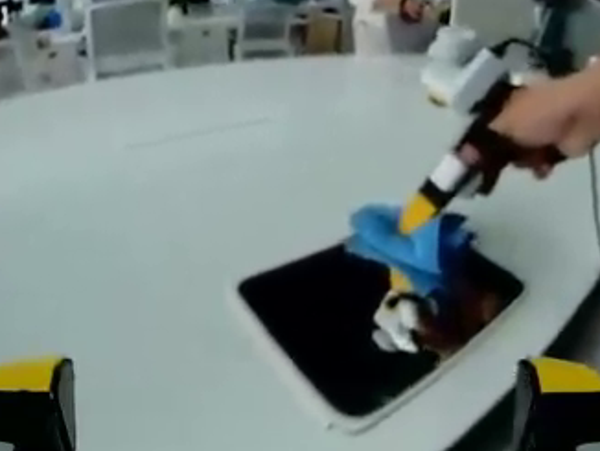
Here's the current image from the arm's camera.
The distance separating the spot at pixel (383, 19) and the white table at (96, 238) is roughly 1.652 m.
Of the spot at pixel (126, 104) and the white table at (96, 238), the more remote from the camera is the spot at pixel (126, 104).
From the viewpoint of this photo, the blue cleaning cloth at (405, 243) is 0.366 m away.
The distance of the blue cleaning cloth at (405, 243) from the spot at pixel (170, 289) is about 0.222 m.
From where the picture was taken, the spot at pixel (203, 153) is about 0.579 m away.
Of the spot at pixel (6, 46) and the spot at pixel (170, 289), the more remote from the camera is the spot at pixel (6, 46).
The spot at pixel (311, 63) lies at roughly 1.265 m from the camera.
